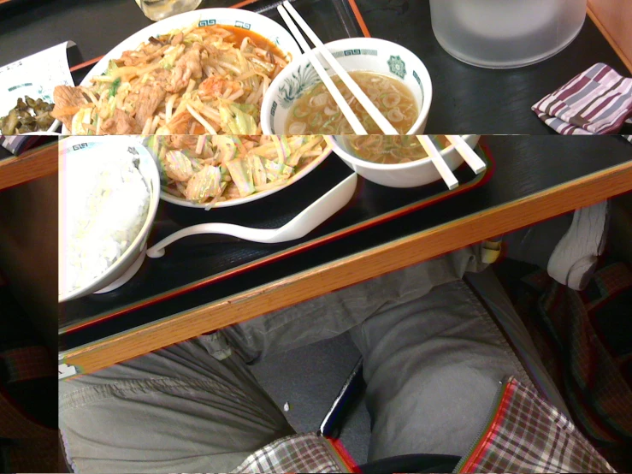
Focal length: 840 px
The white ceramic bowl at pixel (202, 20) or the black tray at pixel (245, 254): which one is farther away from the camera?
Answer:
The white ceramic bowl, I'd say.
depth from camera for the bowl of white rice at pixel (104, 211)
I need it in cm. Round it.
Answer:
The depth is 59 centimetres.
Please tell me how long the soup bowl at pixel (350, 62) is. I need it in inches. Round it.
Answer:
I'd guess 6 inches.
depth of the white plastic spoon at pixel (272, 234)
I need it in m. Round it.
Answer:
Somewhere near 0.57 metres.
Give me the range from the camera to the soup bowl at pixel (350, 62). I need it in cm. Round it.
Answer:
I'd estimate 81 centimetres.
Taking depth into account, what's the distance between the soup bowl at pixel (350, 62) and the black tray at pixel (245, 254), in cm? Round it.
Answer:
Just about 31 centimetres.
